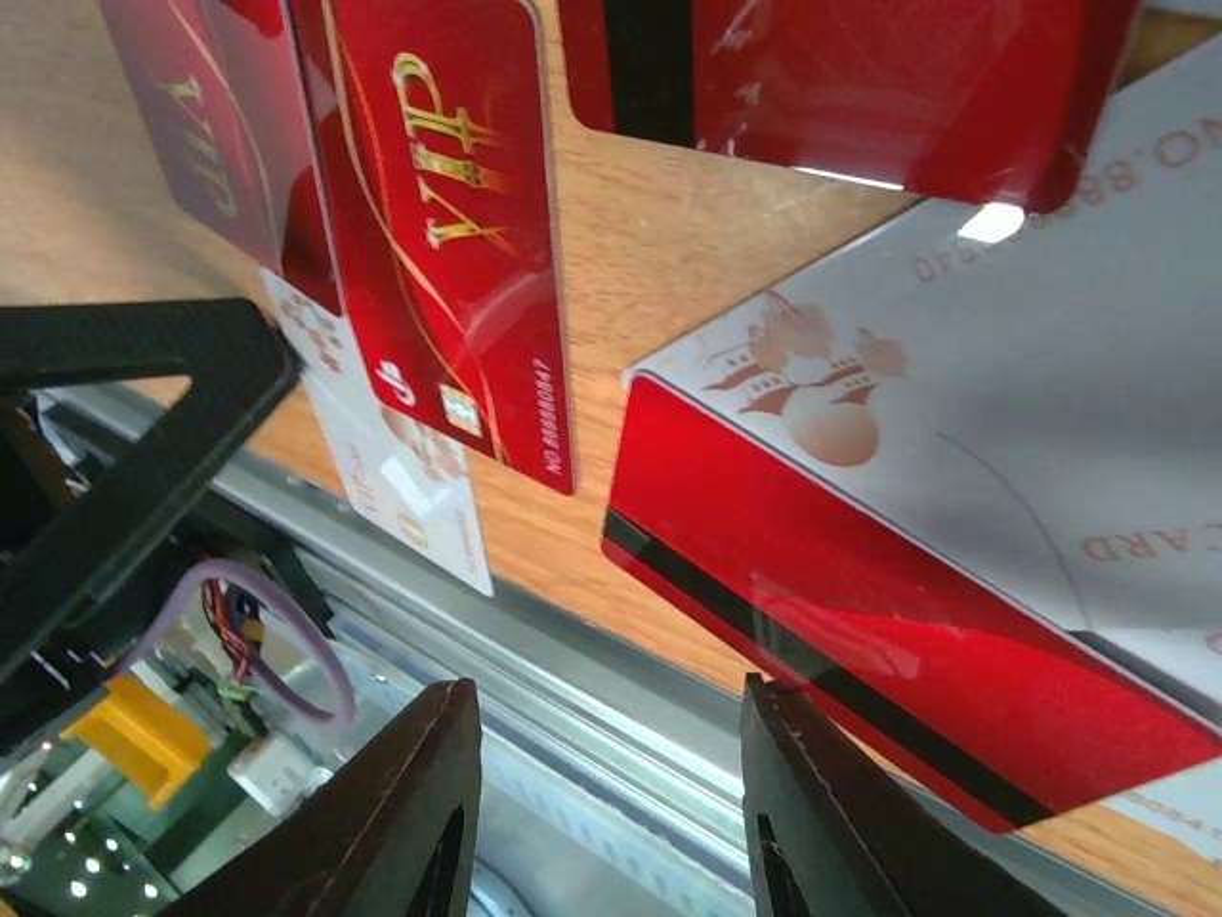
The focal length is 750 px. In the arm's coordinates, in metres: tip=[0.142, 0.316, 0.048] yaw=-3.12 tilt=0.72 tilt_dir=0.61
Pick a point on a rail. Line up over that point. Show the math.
Rail: pixel (590, 705)
Spot straight below the gripper: (754, 528)
Error right in the image ≈ -0.033 m
Error up in the image ≈ -0.105 m
Image right, in the arm's axes = (cos(yaw), sin(yaw)) = (cos(-3.12), sin(-3.12)) = (-1.000, -0.022)
Image up, in the arm's axes = (-sin(yaw), cos(yaw)) = (0.022, -1.000)
Move = error right × image right + error up × image up = -0.033 × (-1.000, -0.022) + (-0.105) × (0.022, -1.000) = (0.031, 0.106) m
New position = tip + move = (0.142, 0.316) + (0.031, 0.106) = (0.173, 0.422) m
Distance to move = √(0.031² + 0.106²) = 0.110 m
Lined up before the move (within 0.02 m)? 0.110 ≥ 0.02, so no
